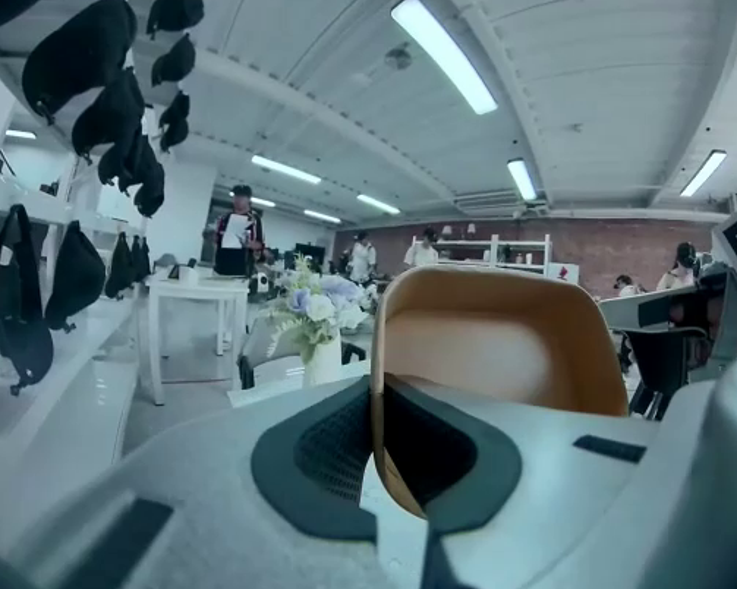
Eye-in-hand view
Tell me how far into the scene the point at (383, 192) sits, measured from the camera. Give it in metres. approximately 4.44 m
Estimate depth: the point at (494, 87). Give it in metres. approximately 1.36 m
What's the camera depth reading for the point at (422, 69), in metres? approximately 1.35 m
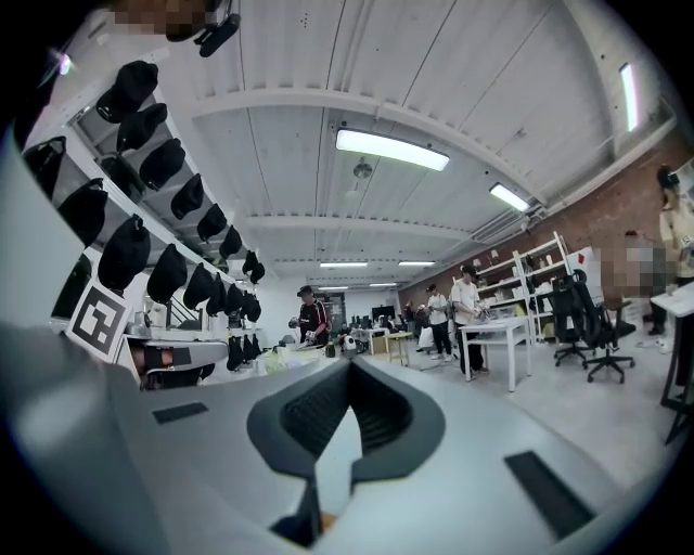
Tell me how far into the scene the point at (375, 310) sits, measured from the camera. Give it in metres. approximately 4.95 m
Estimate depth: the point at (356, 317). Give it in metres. approximately 4.85 m
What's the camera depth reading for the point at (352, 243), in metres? approximately 3.69 m
